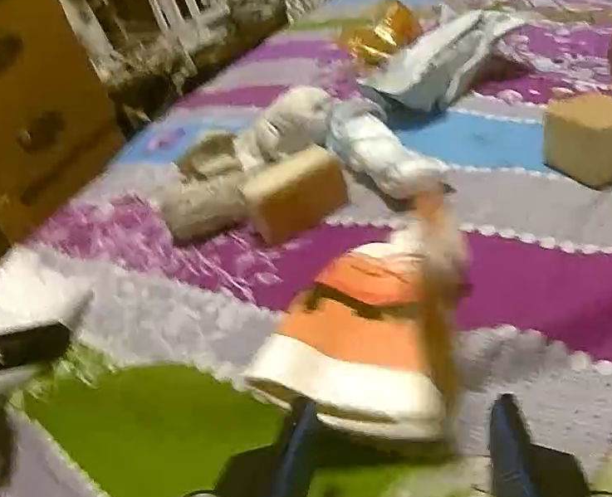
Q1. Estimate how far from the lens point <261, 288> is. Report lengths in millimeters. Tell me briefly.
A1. Measured from the camera, point <261, 288> is 226 mm away.

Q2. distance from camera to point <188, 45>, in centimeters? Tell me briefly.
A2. The z-distance from the camera to point <188, 45> is 125.6 cm.

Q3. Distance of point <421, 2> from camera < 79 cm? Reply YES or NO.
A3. YES.

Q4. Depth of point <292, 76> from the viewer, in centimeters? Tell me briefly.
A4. Point <292, 76> lies at roughly 47.4 cm from the camera.

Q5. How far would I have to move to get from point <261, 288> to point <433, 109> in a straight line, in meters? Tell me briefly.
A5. A string stretched from point <261, 288> to point <433, 109> would measure 0.174 m.

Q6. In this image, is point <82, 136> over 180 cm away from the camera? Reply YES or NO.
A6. NO.

